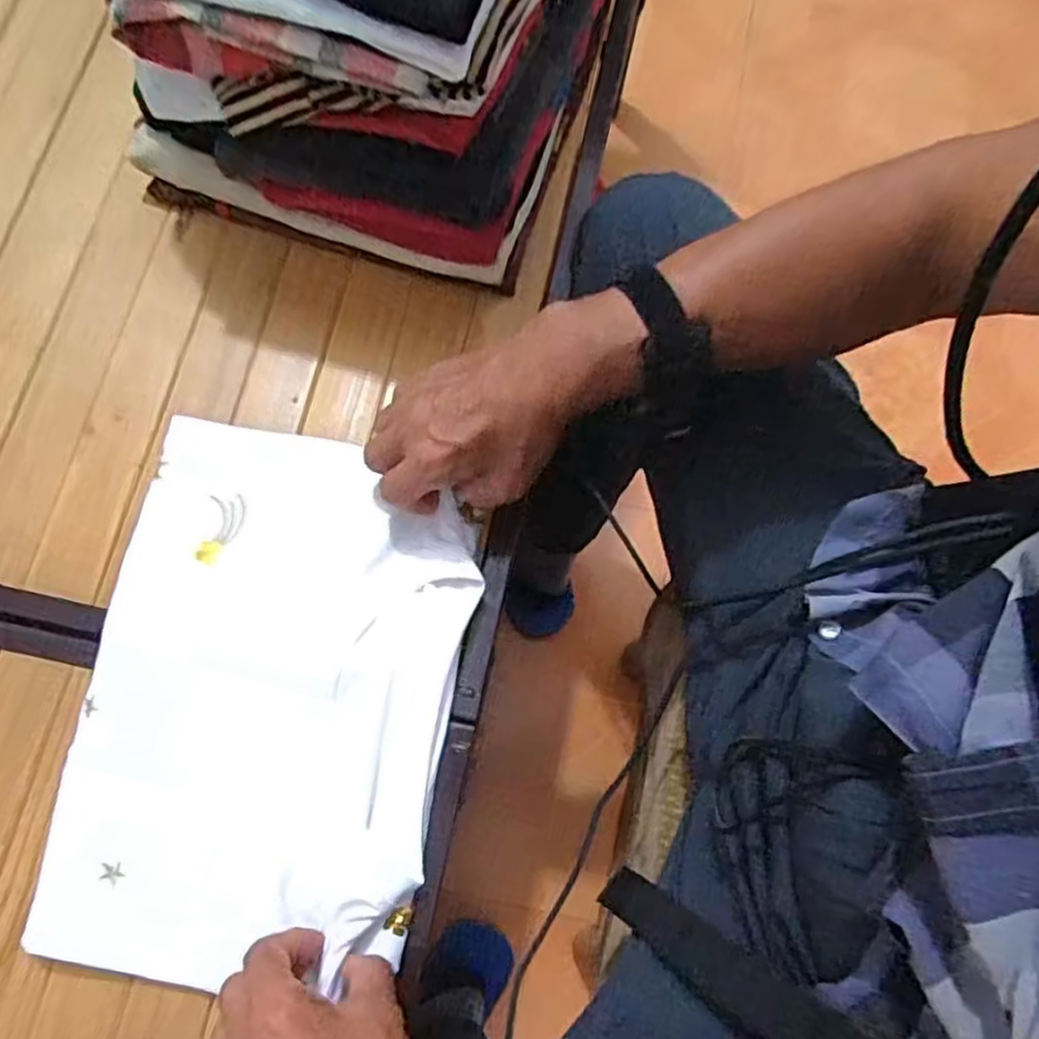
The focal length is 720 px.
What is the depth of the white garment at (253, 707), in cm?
45.4
